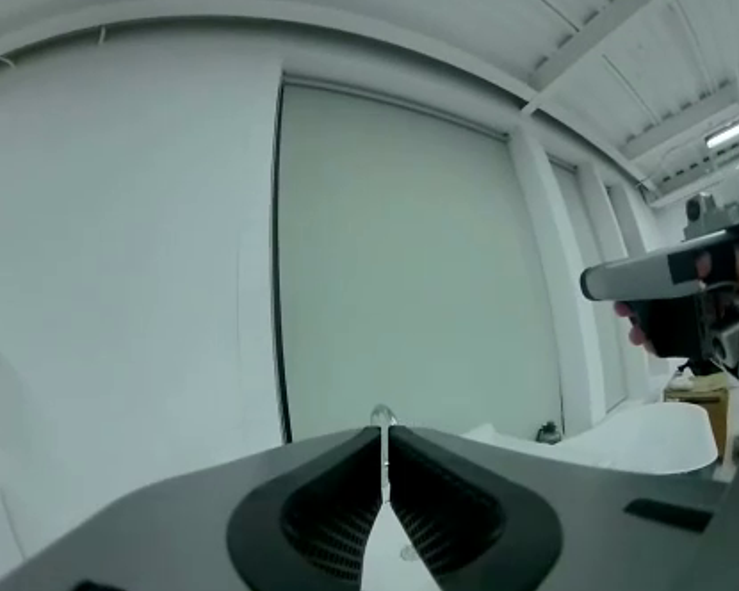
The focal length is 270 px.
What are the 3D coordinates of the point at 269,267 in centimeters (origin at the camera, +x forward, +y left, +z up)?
(80.0, 30.6, 8.5)

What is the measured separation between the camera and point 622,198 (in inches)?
84.68

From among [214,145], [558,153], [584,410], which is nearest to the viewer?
[214,145]

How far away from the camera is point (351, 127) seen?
1.193 meters

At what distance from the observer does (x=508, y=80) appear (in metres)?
1.300

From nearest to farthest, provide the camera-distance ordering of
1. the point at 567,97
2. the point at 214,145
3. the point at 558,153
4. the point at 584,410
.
the point at 214,145 → the point at 584,410 → the point at 567,97 → the point at 558,153

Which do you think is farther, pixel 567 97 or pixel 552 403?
pixel 567 97

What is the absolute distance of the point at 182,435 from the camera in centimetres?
58.5

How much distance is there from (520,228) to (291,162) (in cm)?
132.5

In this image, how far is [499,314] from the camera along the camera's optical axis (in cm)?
124.2

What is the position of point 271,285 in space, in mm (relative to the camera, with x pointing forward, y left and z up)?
(806, 302, 31)

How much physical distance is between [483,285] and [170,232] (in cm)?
127.9

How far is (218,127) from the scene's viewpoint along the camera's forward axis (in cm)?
81.2

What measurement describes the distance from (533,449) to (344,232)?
104.5cm

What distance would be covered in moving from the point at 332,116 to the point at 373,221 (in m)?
0.599

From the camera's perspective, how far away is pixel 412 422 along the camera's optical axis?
955 mm

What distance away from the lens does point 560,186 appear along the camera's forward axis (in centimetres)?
181.5

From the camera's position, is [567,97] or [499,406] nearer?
[499,406]

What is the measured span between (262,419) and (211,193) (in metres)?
0.696

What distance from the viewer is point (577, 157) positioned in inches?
73.80

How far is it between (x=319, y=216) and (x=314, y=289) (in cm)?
29.8

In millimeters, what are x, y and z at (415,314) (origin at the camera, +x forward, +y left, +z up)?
(1073, -187, -76)

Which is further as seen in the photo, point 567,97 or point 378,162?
point 567,97
